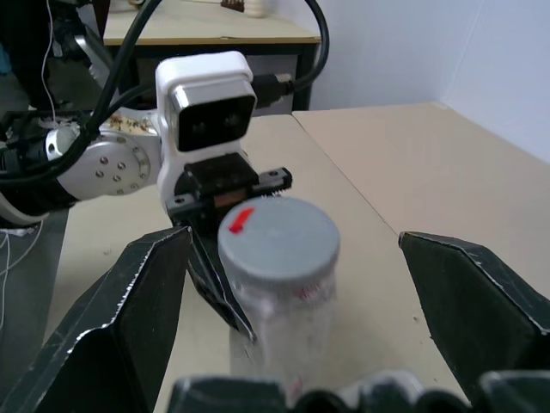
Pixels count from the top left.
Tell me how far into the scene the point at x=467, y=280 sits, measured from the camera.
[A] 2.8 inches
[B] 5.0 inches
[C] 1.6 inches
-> [A] 2.8 inches
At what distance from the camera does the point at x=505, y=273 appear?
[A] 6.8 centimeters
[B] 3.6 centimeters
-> [A] 6.8 centimeters
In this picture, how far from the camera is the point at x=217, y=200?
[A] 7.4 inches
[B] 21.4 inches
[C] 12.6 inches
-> [A] 7.4 inches
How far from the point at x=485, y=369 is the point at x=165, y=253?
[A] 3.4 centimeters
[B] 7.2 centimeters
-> [B] 7.2 centimeters
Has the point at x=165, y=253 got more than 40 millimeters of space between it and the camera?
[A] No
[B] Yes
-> [B] Yes
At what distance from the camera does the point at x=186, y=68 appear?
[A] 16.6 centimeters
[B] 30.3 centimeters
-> [A] 16.6 centimeters
